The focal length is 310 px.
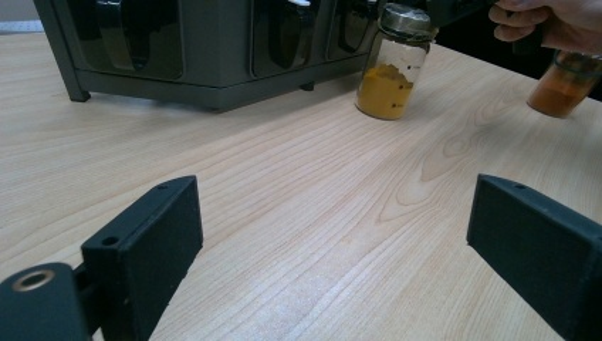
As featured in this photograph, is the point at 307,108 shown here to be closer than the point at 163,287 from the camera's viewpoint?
No

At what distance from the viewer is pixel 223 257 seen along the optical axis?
0.156 m

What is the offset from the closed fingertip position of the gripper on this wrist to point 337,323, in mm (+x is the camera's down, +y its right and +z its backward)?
(60, 7, -24)

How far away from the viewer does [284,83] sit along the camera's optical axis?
0.303m

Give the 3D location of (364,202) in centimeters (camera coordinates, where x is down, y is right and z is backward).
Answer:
(2.1, 4.2, -20.5)

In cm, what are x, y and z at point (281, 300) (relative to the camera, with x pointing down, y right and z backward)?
(6.0, -0.9, -14.2)

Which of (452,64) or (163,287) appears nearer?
(163,287)

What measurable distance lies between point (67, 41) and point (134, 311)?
23.6 cm

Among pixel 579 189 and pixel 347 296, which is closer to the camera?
pixel 347 296

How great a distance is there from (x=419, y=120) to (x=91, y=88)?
29.7 cm

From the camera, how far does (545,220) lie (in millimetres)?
67

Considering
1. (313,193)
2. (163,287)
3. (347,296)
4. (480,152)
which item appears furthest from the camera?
(480,152)

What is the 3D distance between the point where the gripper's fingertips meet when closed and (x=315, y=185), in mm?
97

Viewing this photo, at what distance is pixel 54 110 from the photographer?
234 millimetres

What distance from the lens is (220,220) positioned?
6.86 inches

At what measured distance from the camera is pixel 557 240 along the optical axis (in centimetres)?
6.5

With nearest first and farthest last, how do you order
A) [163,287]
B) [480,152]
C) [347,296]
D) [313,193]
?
[163,287], [347,296], [313,193], [480,152]

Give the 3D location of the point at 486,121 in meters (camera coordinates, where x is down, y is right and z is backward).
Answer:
(-0.055, 0.204, -0.339)

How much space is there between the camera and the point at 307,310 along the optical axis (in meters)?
0.140

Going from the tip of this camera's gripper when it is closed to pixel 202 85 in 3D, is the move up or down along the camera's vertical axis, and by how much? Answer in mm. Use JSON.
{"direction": "up", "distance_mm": 75}

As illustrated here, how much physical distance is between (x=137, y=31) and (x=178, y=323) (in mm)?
183

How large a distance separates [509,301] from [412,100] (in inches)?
9.69

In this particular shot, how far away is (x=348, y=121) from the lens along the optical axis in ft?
0.953

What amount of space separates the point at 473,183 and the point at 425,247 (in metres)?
0.093

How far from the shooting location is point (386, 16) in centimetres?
25.6

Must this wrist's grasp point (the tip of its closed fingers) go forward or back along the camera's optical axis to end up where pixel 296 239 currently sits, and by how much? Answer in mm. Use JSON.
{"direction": "forward", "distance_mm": 59}

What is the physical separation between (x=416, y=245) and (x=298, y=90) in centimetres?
21.0
